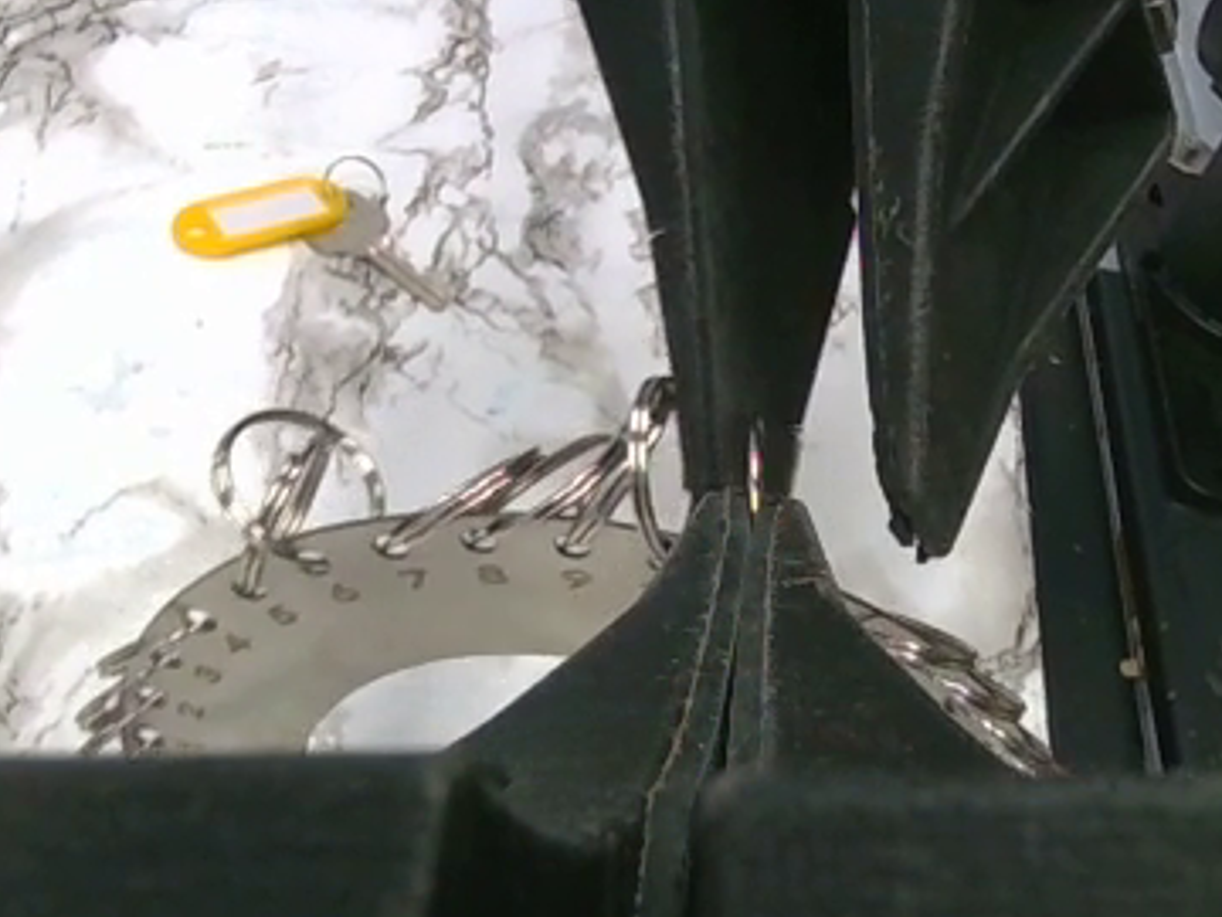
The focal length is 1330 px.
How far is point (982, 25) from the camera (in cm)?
16.0
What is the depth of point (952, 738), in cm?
8.1
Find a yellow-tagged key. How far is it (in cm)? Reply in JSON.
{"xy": [286, 208], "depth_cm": 38.4}
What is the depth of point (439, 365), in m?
0.365
